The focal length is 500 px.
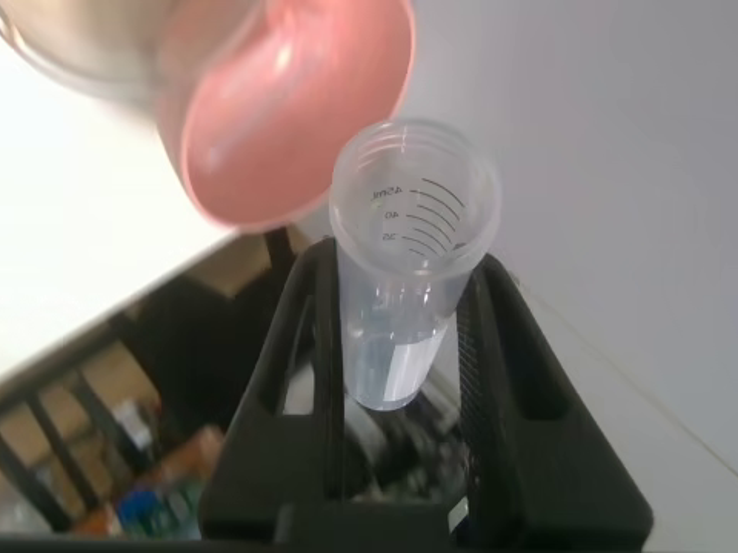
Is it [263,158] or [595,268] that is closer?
[263,158]

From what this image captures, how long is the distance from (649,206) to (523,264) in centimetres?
13.4

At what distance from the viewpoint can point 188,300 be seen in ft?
3.45

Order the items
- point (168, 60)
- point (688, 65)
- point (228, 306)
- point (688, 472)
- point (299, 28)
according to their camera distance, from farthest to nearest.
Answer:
point (228, 306), point (688, 472), point (299, 28), point (688, 65), point (168, 60)

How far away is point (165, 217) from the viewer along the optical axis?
33.9cm

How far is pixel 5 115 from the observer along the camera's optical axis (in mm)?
220

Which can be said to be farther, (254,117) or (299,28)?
(254,117)

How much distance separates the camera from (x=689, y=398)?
1.205 feet

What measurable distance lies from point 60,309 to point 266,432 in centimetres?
31.5

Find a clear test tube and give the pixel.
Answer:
[414, 194]

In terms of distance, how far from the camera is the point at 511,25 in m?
0.30

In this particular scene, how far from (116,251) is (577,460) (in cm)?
32.6

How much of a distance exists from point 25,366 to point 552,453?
0.38 meters

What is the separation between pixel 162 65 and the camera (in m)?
0.23

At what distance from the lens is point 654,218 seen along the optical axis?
304 millimetres

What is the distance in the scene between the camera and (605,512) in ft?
0.22

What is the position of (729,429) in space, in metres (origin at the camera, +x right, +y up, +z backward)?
(0.254, -0.108, -0.354)

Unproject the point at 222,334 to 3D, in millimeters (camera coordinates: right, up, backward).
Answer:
(-303, -119, -1019)
